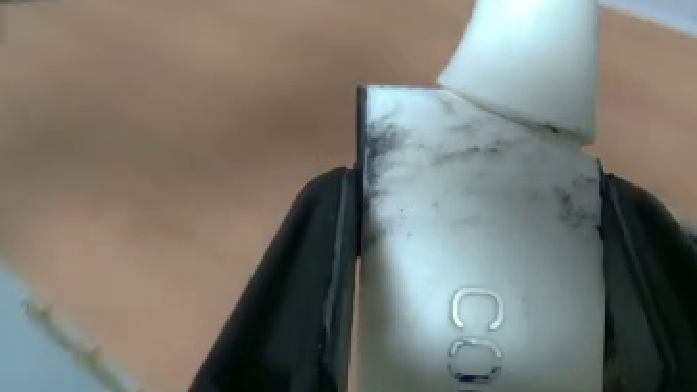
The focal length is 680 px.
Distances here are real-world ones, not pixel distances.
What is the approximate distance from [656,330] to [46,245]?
651 mm

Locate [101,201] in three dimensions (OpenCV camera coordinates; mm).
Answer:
(-234, 6, 686)

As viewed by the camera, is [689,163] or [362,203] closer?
[362,203]

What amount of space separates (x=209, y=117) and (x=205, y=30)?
180 mm

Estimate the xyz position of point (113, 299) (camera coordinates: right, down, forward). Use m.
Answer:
(-0.195, 0.088, 0.598)

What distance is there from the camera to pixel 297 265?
105 millimetres

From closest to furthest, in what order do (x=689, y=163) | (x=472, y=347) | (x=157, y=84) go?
(x=472, y=347) < (x=689, y=163) < (x=157, y=84)

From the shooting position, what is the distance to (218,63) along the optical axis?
821mm

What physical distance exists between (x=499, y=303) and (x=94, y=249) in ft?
1.92

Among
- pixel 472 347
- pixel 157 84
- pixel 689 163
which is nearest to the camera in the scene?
pixel 472 347

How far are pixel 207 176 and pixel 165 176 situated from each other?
43 mm

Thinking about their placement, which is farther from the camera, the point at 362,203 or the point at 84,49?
the point at 84,49

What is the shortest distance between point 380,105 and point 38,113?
0.78 meters

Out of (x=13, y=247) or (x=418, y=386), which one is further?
(x=13, y=247)

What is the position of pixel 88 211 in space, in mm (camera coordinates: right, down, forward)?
(-243, 16, 680)

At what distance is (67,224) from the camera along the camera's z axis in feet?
2.21

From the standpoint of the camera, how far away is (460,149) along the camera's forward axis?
0.12 m

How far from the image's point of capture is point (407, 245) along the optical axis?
0.12m

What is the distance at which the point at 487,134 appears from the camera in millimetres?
118

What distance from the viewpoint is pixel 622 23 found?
2.443ft

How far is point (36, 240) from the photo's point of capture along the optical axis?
0.67 meters

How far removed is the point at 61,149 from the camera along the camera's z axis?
757mm
